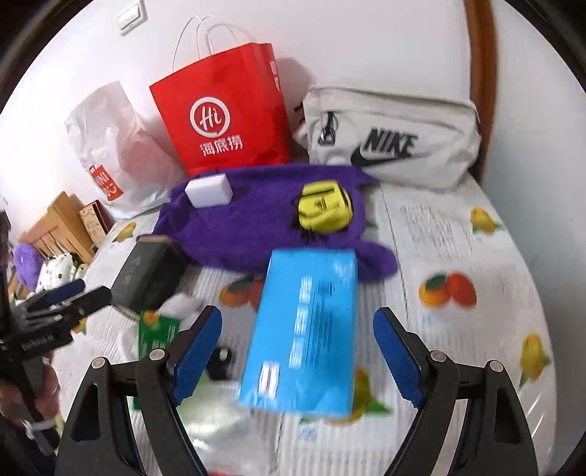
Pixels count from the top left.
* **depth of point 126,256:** 37.3 cm
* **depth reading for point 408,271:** 25.7 cm
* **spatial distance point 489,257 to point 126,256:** 65.3 cm
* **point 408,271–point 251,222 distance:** 24.4 cm
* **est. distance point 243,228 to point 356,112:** 26.9 cm
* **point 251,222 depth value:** 35.7 cm
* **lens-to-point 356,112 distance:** 31.7 cm
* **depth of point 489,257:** 24.2 cm
